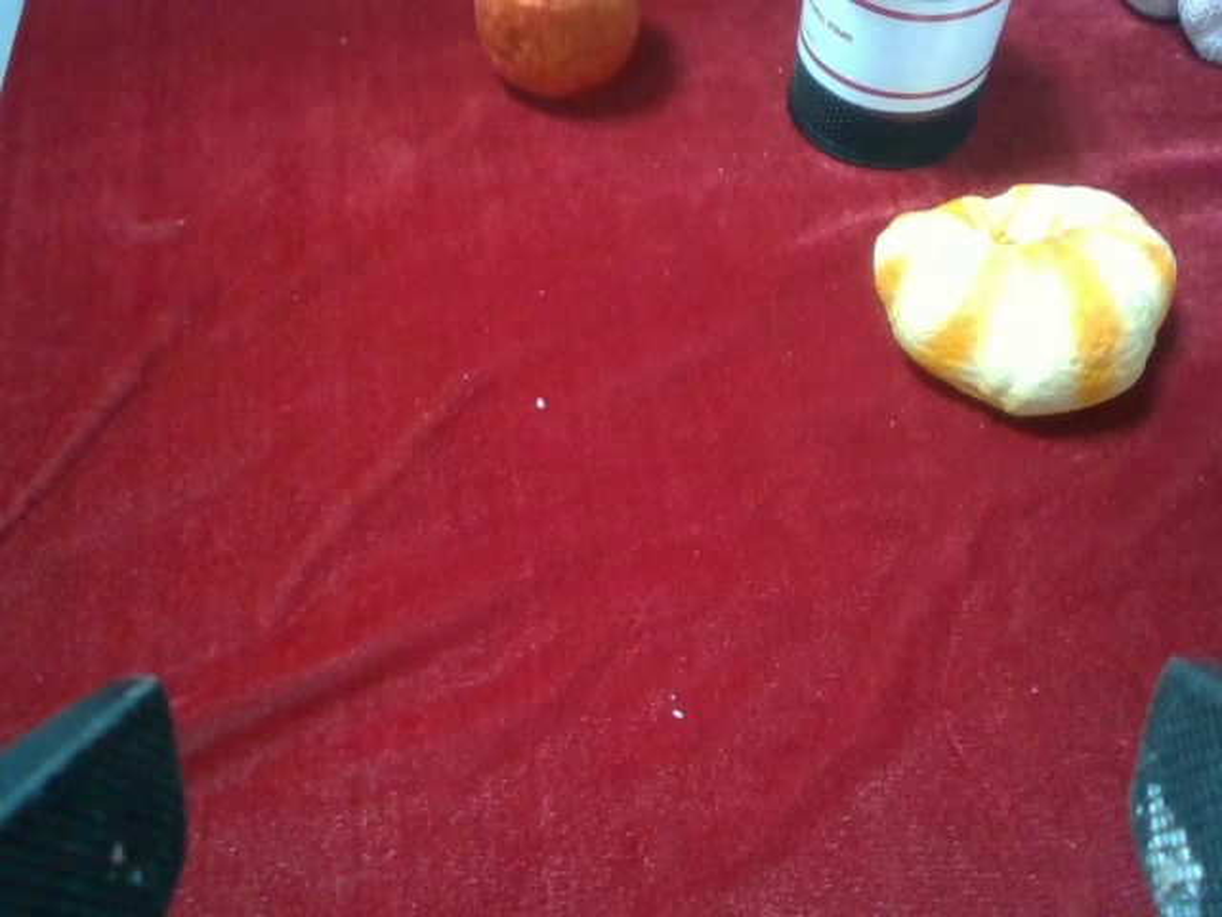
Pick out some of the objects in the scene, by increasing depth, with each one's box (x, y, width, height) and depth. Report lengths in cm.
yellow white pumpkin: [874, 185, 302, 230], 40.3 cm
black white bottle: [787, 0, 223, 168], 46.4 cm

